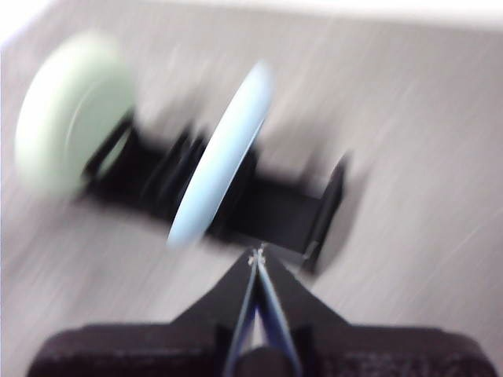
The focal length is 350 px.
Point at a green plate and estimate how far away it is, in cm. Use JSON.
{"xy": [71, 110], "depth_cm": 39.0}
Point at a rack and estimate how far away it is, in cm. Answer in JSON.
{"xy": [283, 213], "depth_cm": 44.7}
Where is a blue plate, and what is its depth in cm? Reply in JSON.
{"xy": [221, 157], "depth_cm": 29.3}
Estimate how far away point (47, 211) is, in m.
0.515
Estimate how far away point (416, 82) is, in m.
0.545
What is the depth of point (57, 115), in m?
0.377
